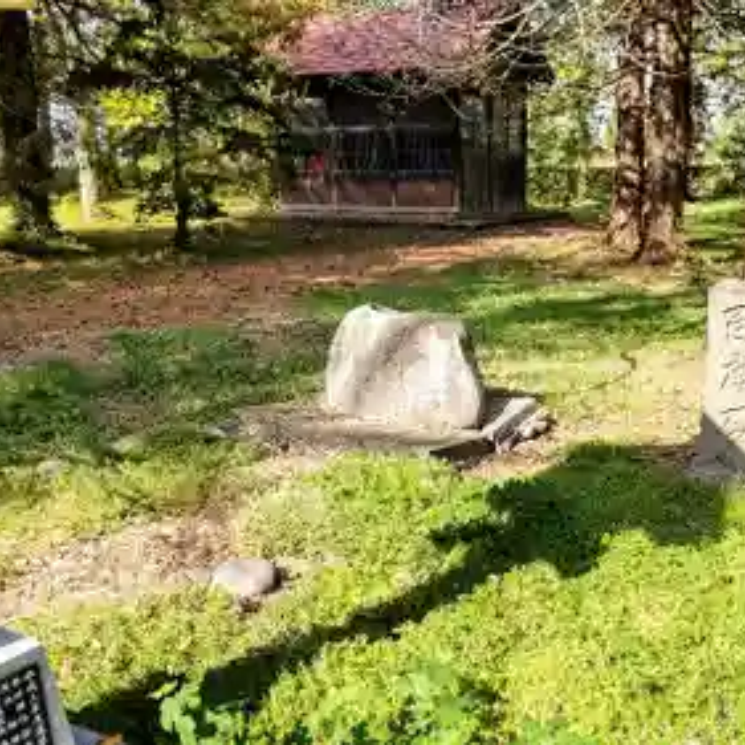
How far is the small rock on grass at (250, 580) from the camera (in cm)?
556.6
